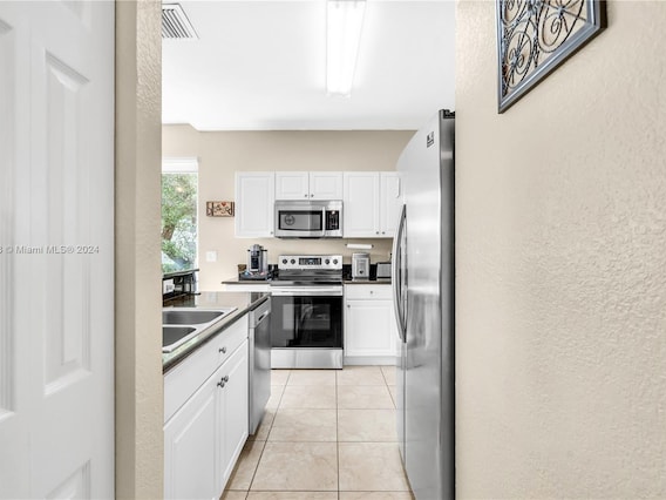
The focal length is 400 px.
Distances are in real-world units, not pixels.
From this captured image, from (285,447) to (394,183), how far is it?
119 inches

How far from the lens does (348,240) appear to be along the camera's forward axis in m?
4.85

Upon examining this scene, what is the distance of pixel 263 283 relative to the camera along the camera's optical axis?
4156 mm

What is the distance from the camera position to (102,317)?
88cm

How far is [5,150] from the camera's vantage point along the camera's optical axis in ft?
2.07

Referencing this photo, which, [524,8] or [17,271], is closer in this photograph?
[17,271]

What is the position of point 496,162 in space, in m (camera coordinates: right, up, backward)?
(0.44, 0.24, -1.10)

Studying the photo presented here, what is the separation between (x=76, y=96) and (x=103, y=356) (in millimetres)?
555

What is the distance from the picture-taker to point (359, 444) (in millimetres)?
2530

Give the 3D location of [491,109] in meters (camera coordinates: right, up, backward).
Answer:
(0.45, 0.39, -1.14)

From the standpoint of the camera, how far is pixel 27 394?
666 mm

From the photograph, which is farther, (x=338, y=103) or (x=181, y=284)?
(x=338, y=103)

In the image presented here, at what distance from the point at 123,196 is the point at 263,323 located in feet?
6.17

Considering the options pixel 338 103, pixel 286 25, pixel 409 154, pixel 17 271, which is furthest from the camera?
pixel 338 103

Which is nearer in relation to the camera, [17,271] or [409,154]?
[17,271]

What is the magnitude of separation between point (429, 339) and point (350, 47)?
2.09 m

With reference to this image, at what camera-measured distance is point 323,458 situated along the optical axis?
2.35 metres

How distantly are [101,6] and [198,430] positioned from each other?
136cm

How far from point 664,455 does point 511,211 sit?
589 mm

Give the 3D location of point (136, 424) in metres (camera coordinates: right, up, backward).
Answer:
(-0.46, -0.41, -0.94)

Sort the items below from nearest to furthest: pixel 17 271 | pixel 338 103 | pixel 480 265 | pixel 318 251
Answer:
1. pixel 17 271
2. pixel 480 265
3. pixel 338 103
4. pixel 318 251

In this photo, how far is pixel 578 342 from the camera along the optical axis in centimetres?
73

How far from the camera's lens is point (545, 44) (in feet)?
2.70
